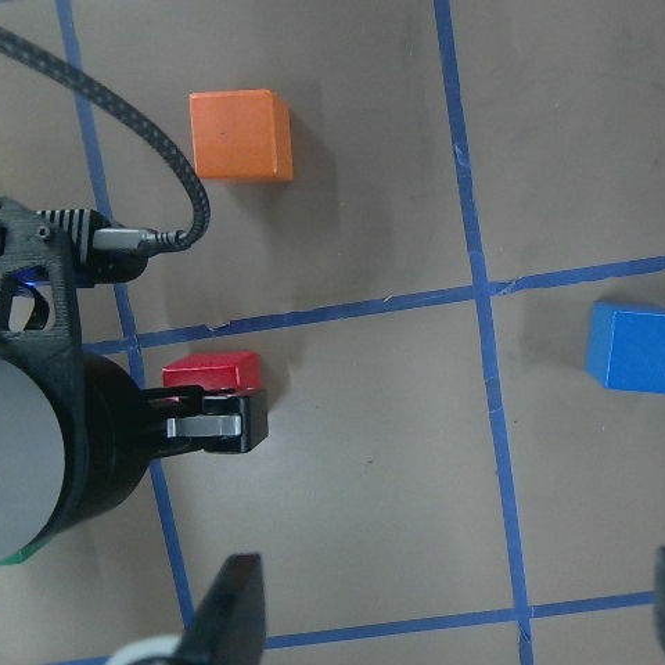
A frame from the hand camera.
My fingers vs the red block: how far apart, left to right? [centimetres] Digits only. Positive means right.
-12.3
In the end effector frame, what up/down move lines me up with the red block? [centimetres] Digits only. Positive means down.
-1.1
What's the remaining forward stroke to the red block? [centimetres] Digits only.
25.0
